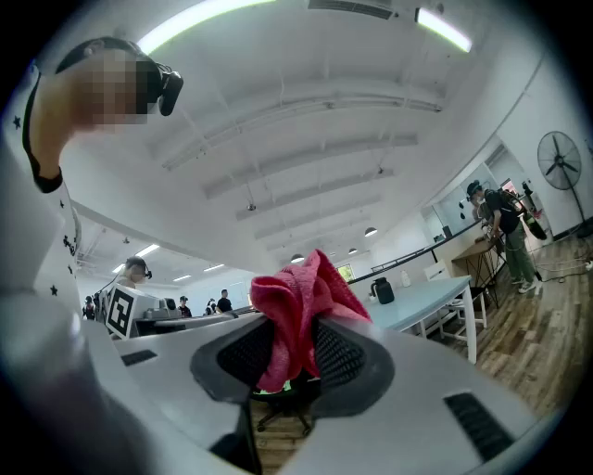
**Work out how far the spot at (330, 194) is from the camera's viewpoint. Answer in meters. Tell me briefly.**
Looks like 4.51 m.

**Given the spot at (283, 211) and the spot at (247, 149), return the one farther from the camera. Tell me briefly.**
the spot at (283, 211)

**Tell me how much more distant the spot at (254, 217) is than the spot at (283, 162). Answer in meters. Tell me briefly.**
1.73 m.

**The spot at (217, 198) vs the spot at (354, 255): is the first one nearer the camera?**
Yes

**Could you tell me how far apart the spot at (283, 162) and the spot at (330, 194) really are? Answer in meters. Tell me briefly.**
About 2.29 m apart.

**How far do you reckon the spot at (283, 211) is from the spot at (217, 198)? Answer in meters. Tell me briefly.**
2.21 m or so.

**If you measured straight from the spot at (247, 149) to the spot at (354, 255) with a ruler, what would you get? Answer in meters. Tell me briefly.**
Around 6.39 m.

